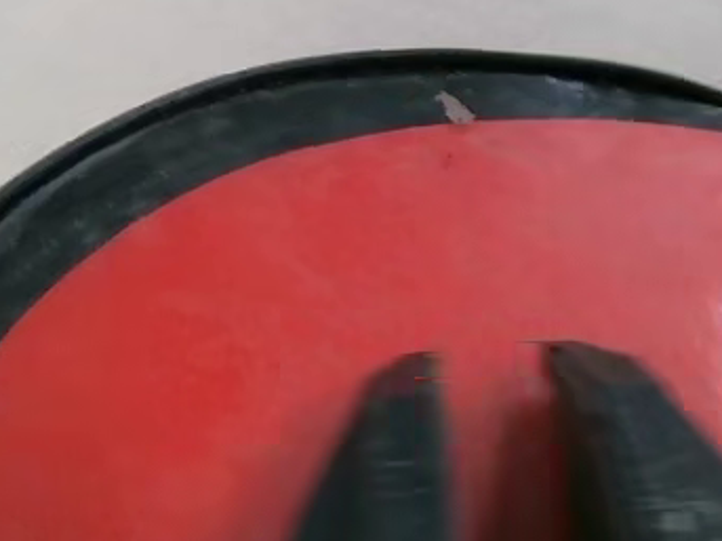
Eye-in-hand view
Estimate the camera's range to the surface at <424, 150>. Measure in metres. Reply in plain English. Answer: The surface at <424, 150> appears at a camera distance of 0.14 metres.
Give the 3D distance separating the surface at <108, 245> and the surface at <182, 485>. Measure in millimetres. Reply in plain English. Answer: The distance from the surface at <108, 245> to the surface at <182, 485> is 41 millimetres.
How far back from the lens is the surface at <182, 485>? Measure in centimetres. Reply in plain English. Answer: The z-distance from the camera to the surface at <182, 485> is 10 centimetres.
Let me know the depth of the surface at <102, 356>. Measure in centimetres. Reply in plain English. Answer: Looking through the camera, the surface at <102, 356> is about 11 centimetres away.
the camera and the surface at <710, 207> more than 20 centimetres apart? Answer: No
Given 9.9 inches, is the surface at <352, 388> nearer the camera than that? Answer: Yes
